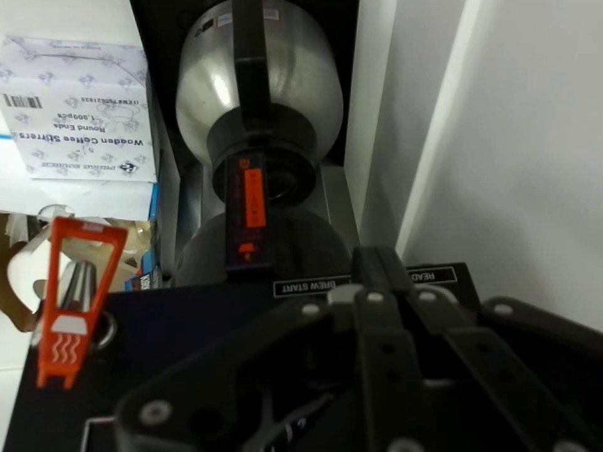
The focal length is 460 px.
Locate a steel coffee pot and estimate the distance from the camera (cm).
(260, 82), 34 cm
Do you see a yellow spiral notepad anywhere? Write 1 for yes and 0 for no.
0
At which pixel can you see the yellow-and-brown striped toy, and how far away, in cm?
not in this picture
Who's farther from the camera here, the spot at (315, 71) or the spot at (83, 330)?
the spot at (315, 71)
